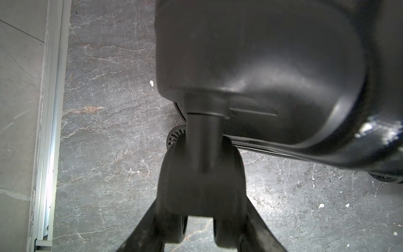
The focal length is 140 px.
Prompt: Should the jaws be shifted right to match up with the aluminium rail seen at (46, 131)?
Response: no

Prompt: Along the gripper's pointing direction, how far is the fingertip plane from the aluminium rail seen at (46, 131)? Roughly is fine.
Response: The aluminium rail seen at (46, 131) is 16 centimetres ahead.

